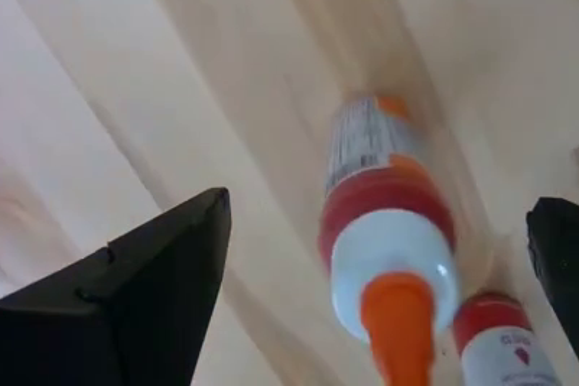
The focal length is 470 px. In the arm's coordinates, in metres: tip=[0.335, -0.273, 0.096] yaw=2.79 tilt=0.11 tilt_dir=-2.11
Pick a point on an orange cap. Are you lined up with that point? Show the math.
Orange cap: pixel (399, 311)
Spot straight below the gripper: (385, 212)
Error right in the image ≈ 0.000 m
Error up in the image ≈ -0.012 m
Image right, in the arm's axes = (cos(yaw), sin(yaw)) = (cos(2.79), sin(2.79)) = (-0.939, 0.344)
Image up, in the arm's axes = (-sin(yaw), cos(yaw)) = (-0.344, -0.939)
Move = error right × image right + error up × image up = 0.000 × (-0.939, 0.344) + (-0.012) × (-0.344, -0.939) = (0.004, 0.011) m
Target = tip + move = (0.335, -0.273) + (0.004, 0.011) = (0.339, -0.262) m
Length of the move = √(0.004² + 0.011²) = 0.012 m
Lined up (within 0.02 m)? 0.012 < 0.02, so yes
